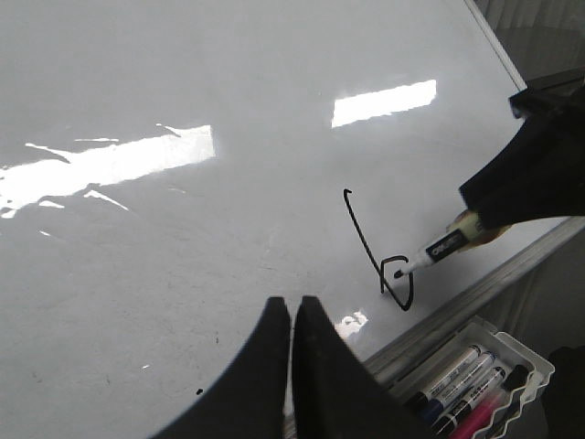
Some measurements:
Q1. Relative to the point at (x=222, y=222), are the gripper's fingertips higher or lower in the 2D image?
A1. lower

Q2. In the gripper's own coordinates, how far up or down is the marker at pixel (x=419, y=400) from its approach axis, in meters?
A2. down by 0.287

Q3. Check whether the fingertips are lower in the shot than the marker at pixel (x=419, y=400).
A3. no

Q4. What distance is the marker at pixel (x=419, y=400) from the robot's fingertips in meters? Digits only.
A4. 0.417

